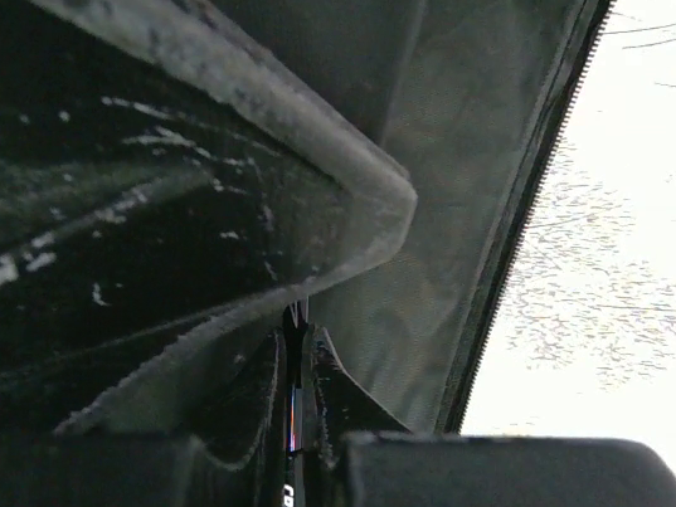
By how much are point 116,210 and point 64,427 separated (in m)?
0.027

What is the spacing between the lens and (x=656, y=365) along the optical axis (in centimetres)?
20.4

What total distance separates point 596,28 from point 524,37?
0.029m

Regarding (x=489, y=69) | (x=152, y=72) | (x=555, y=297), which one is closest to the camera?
(x=152, y=72)

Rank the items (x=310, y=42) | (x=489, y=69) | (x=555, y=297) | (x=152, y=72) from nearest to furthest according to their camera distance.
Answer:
(x=152, y=72) < (x=310, y=42) < (x=489, y=69) < (x=555, y=297)

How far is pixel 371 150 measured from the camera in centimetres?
6.5

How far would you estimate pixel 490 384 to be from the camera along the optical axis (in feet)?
0.699

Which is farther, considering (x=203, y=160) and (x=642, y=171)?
(x=642, y=171)

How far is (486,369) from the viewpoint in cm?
21.3

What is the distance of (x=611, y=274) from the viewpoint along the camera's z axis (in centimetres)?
20.3

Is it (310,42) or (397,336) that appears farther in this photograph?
(397,336)

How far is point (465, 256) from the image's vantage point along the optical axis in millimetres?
202

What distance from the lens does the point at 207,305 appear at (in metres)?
0.063

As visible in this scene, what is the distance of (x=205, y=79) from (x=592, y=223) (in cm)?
18.8

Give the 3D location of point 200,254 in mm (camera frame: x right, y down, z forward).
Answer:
(-15, 0, 57)

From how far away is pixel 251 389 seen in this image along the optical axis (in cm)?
9.6

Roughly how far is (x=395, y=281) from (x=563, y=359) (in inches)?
2.83

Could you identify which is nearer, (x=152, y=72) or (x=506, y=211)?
(x=152, y=72)

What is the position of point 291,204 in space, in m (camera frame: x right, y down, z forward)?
(-0.005, -0.005, 0.061)

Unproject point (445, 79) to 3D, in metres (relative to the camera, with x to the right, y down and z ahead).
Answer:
(0.035, -0.057, 0.183)

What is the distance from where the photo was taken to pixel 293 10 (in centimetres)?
12.1

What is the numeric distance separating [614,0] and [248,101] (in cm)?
19.2

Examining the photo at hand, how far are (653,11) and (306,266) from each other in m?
0.186
